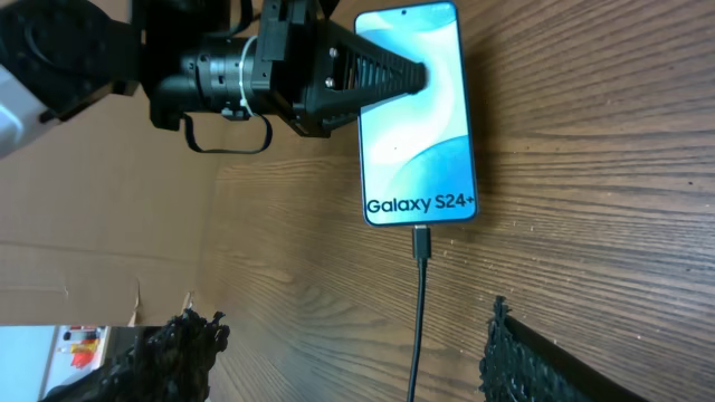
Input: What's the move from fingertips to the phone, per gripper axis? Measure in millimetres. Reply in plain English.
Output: 41 millimetres to the right, 13 millimetres up and 171 millimetres forward in the gripper frame.
